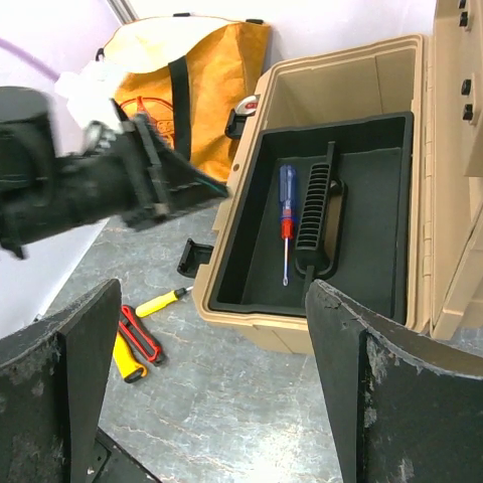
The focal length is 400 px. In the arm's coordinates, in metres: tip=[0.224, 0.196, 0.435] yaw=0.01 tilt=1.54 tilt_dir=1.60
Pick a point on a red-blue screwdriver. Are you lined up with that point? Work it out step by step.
Red-blue screwdriver: pixel (287, 173)
Going straight down, the gripper lands at: (364, 456)
Offset right in the picture: about -0.008 m
Offset up in the picture: about 0.331 m
Picture right, in the arm's axes = (cos(yaw), sin(yaw)) = (cos(0.01), sin(0.01)) = (1.000, 0.010)
Picture up, in the arm's axes = (-sin(yaw), cos(yaw)) = (-0.010, 1.000)
Move = offset right * picture right + offset up * picture up = -0.008 * (1.000, 0.010) + 0.331 * (-0.010, 1.000) = (-0.011, 0.331) m
New position = tip + move = (0.224, 0.196) + (-0.011, 0.331) = (0.213, 0.527) m
Length of the move = sqrt((-0.011)^2 + 0.331^2) = 0.331 m
Lined up (within 0.02 m)? 0.331 >= 0.02, so no
